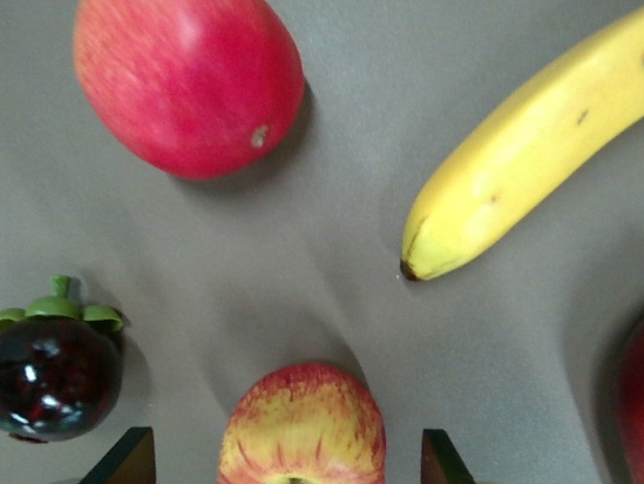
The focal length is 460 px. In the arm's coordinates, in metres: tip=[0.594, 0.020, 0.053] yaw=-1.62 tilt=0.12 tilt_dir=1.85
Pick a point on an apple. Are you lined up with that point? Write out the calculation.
Apple: pixel (303, 464)
Spot straight below the gripper: (288, 459)
Gap right in the image ~ 0.006 m
Gap up in the image ~ 0.001 m
Image right, in the arm's axes = (cos(yaw), sin(yaw)) = (cos(-1.62), sin(-1.62)) = (-0.049, -0.999)
Image up, in the arm's axes = (-sin(yaw), cos(yaw)) = (0.999, -0.049)
Move = gap right * image right + gap up * image up = 0.006 * (-0.049, -0.999) + 0.001 * (0.999, -0.049) = (0.001, -0.006) m
Goal = tip + move = (0.594, 0.020) + (0.001, -0.006) = (0.595, 0.014) m
Length of the move = sqrt(0.001**2 + (-0.006)**2) = 0.006 m
Lined up (within 0.02 m)? 0.006 < 0.02, so yes
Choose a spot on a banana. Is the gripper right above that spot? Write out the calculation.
Banana: pixel (536, 165)
Spot straight below the gripper: (288, 459)
Gap right in the image ~ 0.089 m
Gap up in the image ~ 0.104 m
Image right, in the arm's axes = (cos(yaw), sin(yaw)) = (cos(-1.62), sin(-1.62)) = (-0.049, -0.999)
Image up, in the arm's axes = (-sin(yaw), cos(yaw)) = (0.999, -0.049)
Move = gap right * image right + gap up * image up = 0.089 * (-0.049, -0.999) + 0.104 * (0.999, -0.049) = (0.100, -0.094) m
Goal = tip + move = (0.594, 0.020) + (0.100, -0.094) = (0.694, -0.074) m
Length of the move = sqrt(0.100**2 + (-0.094)**2) = 0.137 m
Lined up (within 0.02 m)? 0.137 >= 0.02, so no
